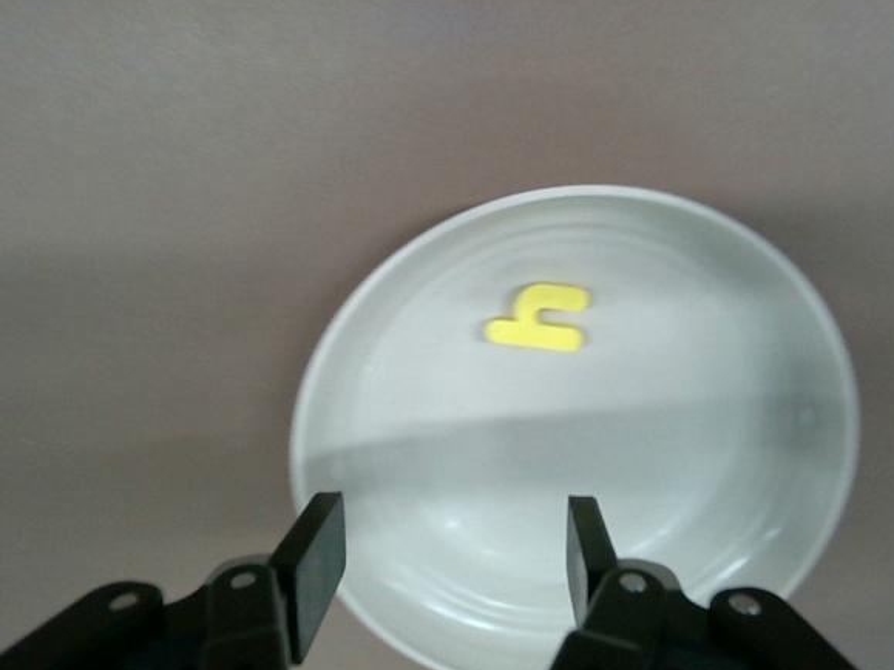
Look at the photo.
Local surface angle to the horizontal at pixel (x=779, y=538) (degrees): 29
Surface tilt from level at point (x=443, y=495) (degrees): 4
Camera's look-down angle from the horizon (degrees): 73
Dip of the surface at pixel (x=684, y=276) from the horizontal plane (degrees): 19
